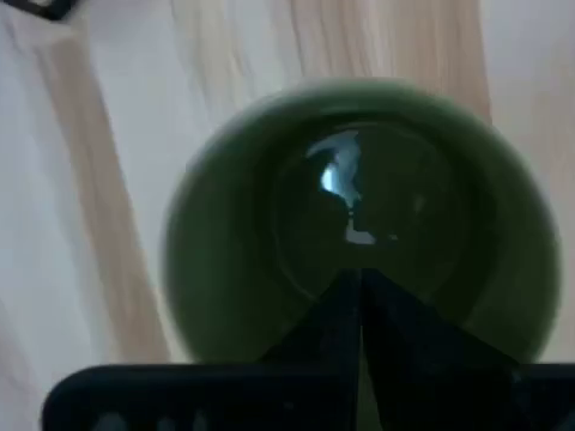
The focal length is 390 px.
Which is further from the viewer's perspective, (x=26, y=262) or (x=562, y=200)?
(x=26, y=262)

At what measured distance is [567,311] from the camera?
0.159m

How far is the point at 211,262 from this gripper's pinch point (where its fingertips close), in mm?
66

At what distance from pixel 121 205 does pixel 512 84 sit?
18.8 cm

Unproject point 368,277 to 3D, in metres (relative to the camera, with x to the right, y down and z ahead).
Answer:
(0.021, 0.016, 0.098)

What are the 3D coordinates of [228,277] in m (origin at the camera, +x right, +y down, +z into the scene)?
(-0.023, 0.024, 0.155)

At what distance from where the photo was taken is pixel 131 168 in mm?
197

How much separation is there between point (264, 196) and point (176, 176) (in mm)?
51

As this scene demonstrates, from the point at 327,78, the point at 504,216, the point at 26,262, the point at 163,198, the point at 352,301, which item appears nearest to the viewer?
the point at 352,301

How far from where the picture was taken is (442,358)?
57 millimetres

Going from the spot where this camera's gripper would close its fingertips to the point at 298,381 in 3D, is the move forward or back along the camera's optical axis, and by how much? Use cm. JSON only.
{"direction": "back", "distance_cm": 7.3}

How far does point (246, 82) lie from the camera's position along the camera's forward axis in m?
0.178

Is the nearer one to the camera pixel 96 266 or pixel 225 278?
pixel 225 278

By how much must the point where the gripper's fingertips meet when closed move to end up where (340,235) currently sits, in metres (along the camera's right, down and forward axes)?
(0.002, -0.012, 0.056)

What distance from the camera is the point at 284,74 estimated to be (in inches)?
6.84

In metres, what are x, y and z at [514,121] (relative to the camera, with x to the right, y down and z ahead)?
(0.095, -0.039, 0.154)

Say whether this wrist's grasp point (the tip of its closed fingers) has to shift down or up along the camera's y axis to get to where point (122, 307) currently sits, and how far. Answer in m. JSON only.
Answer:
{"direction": "down", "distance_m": 0.027}

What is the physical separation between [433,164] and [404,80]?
40 mm

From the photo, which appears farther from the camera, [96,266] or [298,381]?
[96,266]

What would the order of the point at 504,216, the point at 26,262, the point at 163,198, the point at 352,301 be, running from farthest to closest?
the point at 26,262 → the point at 163,198 → the point at 504,216 → the point at 352,301

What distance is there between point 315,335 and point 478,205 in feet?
0.369

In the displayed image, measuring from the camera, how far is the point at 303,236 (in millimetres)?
168

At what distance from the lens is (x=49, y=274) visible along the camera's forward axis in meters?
0.216

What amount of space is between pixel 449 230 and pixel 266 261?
0.257 feet

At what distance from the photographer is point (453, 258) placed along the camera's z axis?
0.511 ft

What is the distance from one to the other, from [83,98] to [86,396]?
19.2cm

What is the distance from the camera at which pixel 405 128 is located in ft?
0.496
